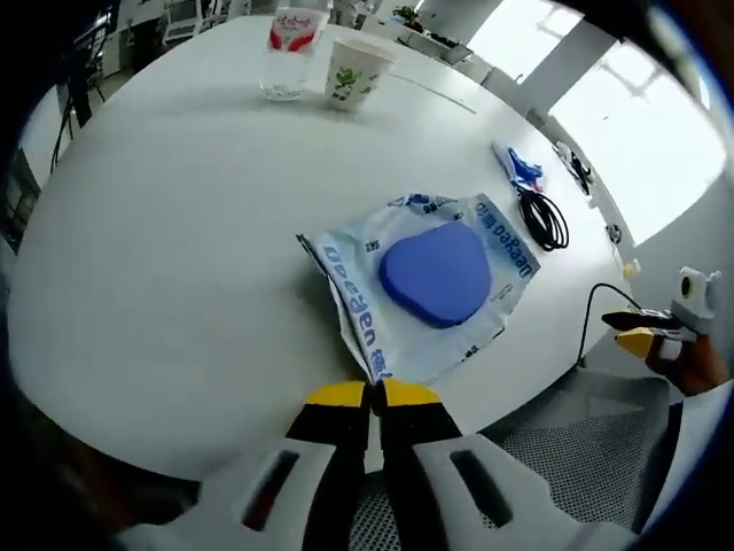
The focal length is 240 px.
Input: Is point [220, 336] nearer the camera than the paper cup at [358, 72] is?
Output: Yes.
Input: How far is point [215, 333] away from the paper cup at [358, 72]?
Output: 25.8 cm.
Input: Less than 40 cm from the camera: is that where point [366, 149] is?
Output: Yes.
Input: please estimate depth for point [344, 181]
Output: 18.6 cm.
